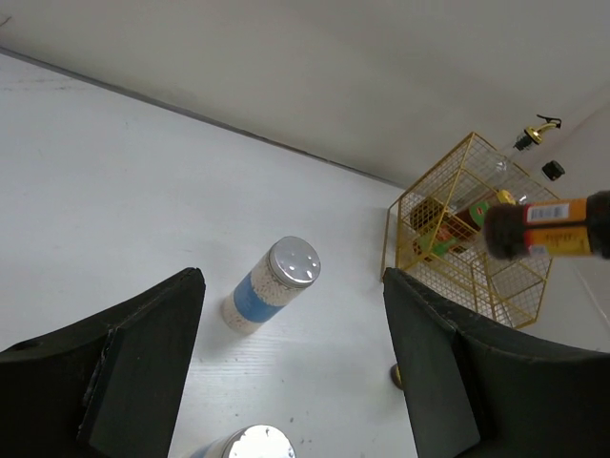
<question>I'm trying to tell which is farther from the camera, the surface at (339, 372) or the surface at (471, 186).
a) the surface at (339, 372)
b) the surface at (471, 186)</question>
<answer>b</answer>
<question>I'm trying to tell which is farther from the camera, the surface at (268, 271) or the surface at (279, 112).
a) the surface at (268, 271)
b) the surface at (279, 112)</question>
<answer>b</answer>
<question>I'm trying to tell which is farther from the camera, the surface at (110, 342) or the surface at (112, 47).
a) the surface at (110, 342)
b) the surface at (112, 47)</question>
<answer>b</answer>
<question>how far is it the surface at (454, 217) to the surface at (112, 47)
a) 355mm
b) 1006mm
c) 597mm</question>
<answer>c</answer>
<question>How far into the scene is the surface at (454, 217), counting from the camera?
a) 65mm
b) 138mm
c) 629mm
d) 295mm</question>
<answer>c</answer>
